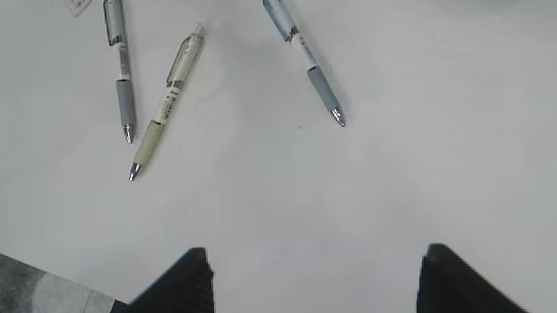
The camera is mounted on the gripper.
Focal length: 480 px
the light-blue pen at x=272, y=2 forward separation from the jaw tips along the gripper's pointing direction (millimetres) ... 342
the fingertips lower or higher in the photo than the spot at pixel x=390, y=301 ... higher
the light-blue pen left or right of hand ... left
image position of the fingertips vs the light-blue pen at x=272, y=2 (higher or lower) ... lower
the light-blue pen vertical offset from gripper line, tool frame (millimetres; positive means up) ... +23
